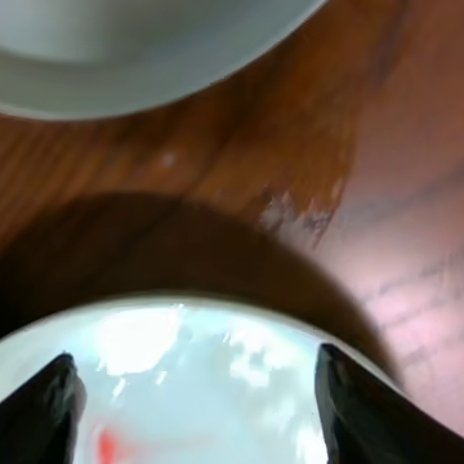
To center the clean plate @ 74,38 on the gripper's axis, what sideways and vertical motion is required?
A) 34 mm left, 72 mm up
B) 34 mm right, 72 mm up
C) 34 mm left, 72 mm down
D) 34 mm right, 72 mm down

A

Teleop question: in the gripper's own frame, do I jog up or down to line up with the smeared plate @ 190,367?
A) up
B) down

B

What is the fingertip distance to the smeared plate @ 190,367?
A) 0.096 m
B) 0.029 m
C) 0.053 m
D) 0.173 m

C

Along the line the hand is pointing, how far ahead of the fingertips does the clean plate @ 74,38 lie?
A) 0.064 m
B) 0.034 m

A

